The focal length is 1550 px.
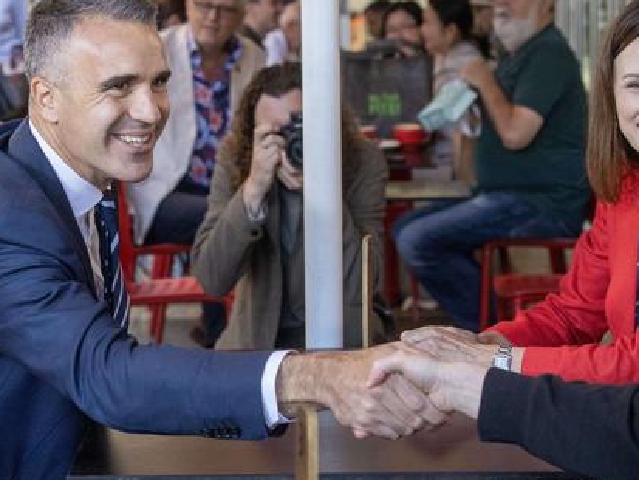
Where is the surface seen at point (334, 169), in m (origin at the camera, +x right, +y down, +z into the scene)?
(0.03, -0.15, 3.25)

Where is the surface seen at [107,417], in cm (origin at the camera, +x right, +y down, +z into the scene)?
(-33, 28, 245)

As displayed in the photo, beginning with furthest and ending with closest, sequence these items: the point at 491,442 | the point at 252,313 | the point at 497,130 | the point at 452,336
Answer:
the point at 497,130
the point at 252,313
the point at 452,336
the point at 491,442

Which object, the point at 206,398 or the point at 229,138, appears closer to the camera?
the point at 206,398

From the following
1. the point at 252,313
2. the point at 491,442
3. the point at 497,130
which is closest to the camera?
the point at 491,442

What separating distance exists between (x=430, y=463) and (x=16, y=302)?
71 cm

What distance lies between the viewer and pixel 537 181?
6.00 meters

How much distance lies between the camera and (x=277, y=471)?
97.3 inches

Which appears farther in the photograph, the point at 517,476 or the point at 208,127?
the point at 208,127

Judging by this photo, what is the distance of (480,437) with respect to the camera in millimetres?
2300

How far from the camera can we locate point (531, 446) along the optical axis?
7.43 ft

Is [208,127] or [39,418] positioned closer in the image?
[39,418]

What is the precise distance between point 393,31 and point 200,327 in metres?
4.32

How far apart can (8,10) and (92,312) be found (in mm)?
6382

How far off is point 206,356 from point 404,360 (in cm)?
32

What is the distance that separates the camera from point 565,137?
600cm

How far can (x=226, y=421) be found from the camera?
2.45 m

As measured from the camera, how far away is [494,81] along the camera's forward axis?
6037 millimetres

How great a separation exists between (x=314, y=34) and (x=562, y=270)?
11.9 ft

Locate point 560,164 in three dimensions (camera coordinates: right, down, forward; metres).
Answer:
(0.93, -0.29, 5.95)

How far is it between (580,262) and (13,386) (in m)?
1.34

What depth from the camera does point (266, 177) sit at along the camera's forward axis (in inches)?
163
